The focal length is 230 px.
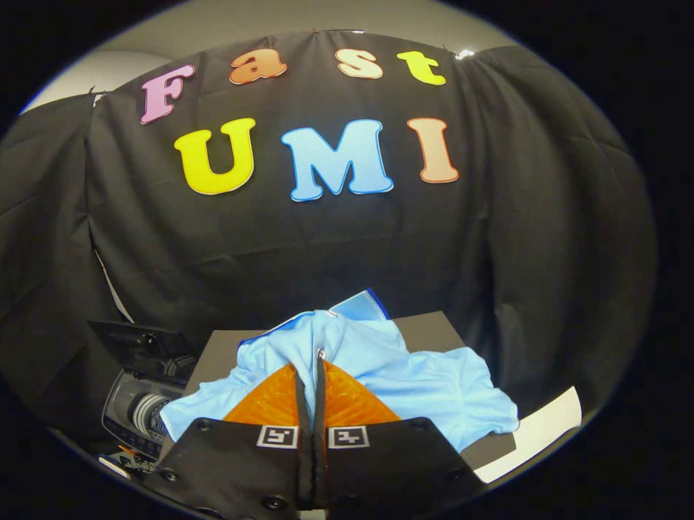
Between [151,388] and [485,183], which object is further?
[485,183]

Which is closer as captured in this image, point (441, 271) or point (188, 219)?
point (188, 219)

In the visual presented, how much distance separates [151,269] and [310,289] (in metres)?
0.674

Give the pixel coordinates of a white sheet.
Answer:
(537,430)

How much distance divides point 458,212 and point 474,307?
0.526 meters

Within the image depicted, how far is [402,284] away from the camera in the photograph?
921 mm

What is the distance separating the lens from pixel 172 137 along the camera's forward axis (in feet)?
1.850

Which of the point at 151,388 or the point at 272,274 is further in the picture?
the point at 272,274

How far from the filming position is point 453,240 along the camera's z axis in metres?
0.864

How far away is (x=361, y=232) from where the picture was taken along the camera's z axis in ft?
2.704

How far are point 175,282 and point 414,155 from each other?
1.070 m

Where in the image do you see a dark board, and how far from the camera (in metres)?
(429, 326), 0.331 metres

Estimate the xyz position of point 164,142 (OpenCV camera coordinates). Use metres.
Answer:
(-0.667, -0.529, 0.558)

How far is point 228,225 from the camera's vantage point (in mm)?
764

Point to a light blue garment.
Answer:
[425,383]

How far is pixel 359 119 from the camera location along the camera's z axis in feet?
2.145

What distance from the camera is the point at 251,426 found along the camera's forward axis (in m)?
0.058

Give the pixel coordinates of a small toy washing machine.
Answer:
(136, 415)

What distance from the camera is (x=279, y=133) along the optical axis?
0.663m

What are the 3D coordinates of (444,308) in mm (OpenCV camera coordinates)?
(463, 251, 998)

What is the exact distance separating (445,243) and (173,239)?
1.063 metres
